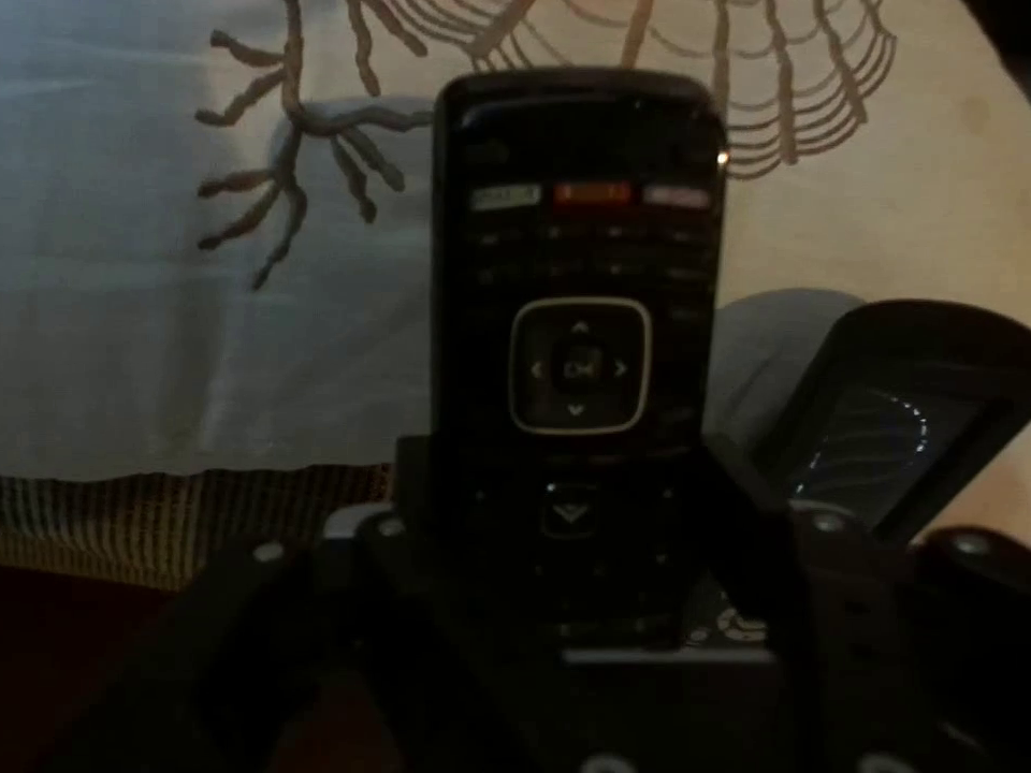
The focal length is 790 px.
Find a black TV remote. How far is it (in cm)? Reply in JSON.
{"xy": [580, 151], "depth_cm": 13.3}
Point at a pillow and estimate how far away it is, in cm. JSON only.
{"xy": [78, 261], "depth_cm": 18.6}
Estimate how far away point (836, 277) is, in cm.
22.4
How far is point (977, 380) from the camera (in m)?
0.19
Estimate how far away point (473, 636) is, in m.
0.09
